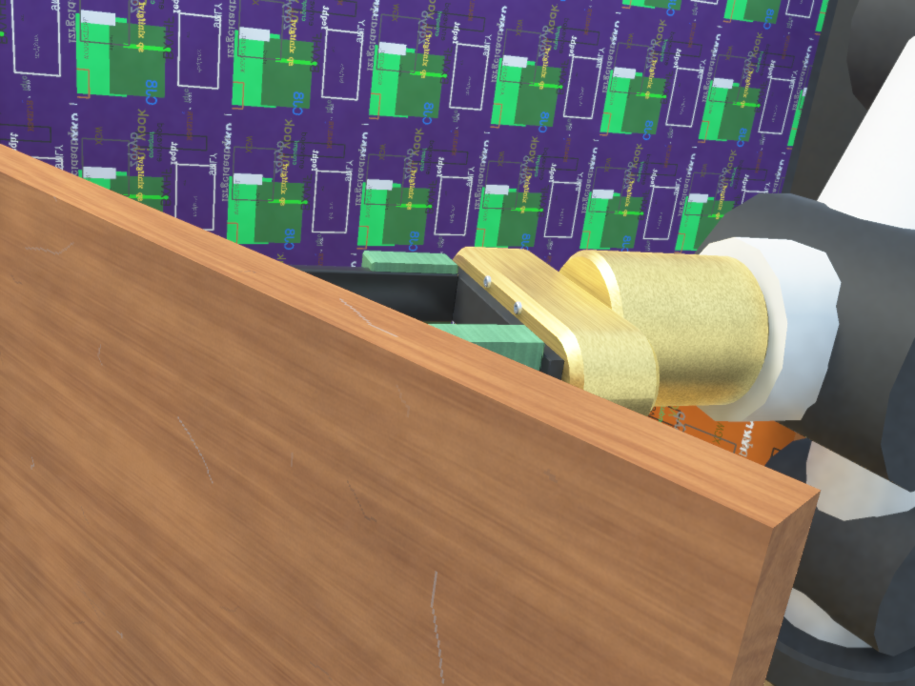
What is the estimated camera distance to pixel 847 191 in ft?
1.50

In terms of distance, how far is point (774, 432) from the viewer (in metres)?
0.79

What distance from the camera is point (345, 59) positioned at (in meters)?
0.55

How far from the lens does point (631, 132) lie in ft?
2.09

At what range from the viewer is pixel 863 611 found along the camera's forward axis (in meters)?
0.61

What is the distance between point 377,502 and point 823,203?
34.5 cm

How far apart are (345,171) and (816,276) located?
0.29 metres

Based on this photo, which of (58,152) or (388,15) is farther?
(388,15)

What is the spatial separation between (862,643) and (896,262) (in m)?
0.37

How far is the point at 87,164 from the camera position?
1.679 feet

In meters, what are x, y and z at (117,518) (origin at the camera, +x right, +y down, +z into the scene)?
(-0.107, 0.056, 0.295)

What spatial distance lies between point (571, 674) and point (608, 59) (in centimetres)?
50.3

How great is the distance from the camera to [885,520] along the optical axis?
61.7 centimetres

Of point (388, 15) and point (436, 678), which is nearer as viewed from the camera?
point (436, 678)

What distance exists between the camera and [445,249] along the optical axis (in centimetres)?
61.5

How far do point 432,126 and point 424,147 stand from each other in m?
0.01

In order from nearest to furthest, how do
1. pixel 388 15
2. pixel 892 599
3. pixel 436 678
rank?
pixel 436 678, pixel 388 15, pixel 892 599

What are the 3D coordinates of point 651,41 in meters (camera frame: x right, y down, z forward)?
(0.128, -0.200, 0.618)

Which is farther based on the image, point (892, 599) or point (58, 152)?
point (892, 599)

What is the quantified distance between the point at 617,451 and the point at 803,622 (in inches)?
22.74

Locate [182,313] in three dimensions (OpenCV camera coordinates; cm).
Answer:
(-7.3, -0.8, 24.8)

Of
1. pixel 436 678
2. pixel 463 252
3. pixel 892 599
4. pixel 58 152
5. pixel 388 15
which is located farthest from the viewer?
pixel 892 599

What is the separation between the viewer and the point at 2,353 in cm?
33.1
